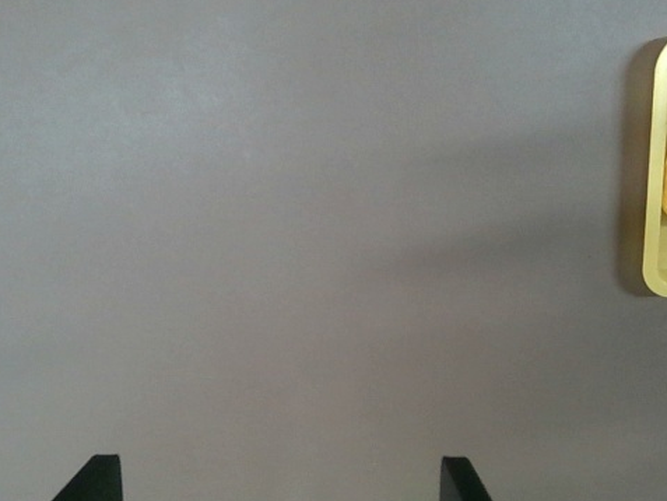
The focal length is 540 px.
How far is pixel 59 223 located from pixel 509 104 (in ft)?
1.613

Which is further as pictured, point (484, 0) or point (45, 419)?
point (45, 419)

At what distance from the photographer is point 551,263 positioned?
0.593 m

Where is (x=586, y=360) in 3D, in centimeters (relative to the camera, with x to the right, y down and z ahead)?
(28.8, 12.6, 61.7)

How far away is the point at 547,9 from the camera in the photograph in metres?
0.536

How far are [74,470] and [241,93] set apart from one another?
0.510 metres

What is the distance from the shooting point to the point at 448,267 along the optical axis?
0.595 meters

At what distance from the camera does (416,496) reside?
0.661 meters

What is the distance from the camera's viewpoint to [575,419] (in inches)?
24.94

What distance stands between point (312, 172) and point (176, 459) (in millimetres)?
392

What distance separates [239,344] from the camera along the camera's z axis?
0.618 metres

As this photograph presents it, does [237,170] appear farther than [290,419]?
No

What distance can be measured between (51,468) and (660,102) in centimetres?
80.4

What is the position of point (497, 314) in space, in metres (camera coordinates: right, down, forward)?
(0.182, 0.072, 0.606)

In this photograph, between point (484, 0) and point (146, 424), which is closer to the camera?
point (484, 0)

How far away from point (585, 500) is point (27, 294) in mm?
715

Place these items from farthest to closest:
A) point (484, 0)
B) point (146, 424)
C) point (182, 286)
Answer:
1. point (146, 424)
2. point (182, 286)
3. point (484, 0)

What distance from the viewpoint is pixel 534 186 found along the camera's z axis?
1.885 ft

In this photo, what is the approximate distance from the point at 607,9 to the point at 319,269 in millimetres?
377

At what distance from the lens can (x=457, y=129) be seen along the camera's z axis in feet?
1.842

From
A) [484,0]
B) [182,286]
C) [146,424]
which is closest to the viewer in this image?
[484,0]

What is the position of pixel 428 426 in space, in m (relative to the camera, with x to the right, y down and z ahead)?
(0.114, 0.210, 0.639)

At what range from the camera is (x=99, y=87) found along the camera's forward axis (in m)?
0.555
